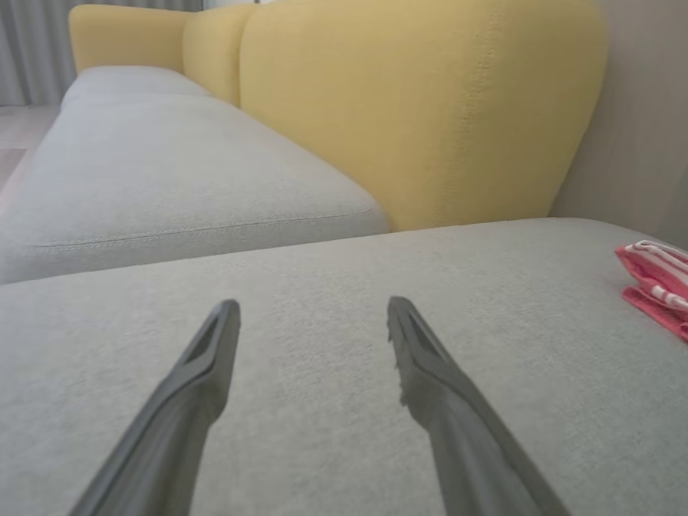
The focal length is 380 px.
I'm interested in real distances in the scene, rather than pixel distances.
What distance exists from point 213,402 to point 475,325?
232 mm

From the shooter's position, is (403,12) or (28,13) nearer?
(403,12)

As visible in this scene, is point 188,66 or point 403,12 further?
point 188,66

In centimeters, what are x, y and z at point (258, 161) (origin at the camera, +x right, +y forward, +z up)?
(-14.9, 65.0, 16.8)

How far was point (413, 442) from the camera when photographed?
0.183 metres

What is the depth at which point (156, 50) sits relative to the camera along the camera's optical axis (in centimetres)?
224.7

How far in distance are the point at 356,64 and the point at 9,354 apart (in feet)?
2.395

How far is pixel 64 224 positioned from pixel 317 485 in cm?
43.9

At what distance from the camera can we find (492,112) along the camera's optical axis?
55.7cm

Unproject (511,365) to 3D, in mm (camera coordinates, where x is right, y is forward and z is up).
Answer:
(106, 242, -68)

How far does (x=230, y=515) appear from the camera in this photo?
5.53 inches

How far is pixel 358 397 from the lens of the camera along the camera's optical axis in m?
0.202

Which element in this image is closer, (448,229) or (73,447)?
(73,447)

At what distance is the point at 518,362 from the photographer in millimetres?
246

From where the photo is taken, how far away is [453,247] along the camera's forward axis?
0.409 m

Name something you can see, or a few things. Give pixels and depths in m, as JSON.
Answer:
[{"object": "mustard-yellow backrest", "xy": [419, 101], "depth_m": 0.607}]

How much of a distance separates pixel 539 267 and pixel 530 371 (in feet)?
0.560

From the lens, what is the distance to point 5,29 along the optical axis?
2446mm
